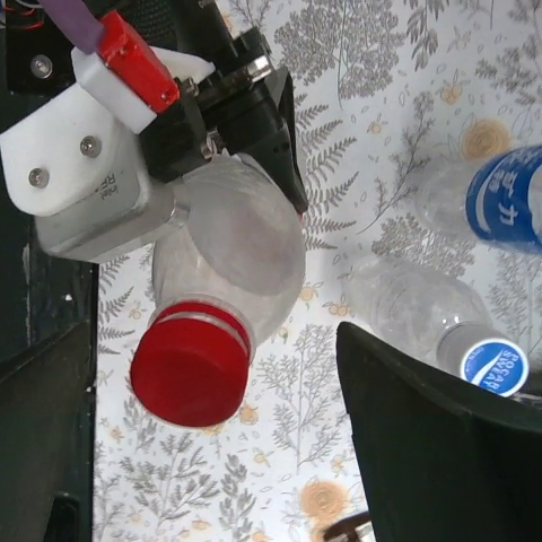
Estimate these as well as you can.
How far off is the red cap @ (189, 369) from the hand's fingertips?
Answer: about 1.4 inches
